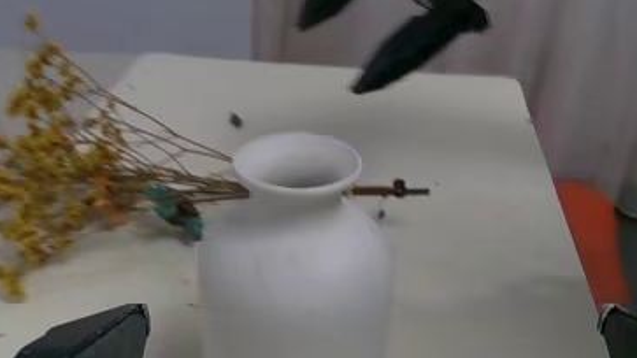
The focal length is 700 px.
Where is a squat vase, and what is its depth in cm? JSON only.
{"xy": [292, 322], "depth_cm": 23.9}
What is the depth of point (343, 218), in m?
0.243
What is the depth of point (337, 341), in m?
0.249
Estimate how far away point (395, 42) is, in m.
0.337
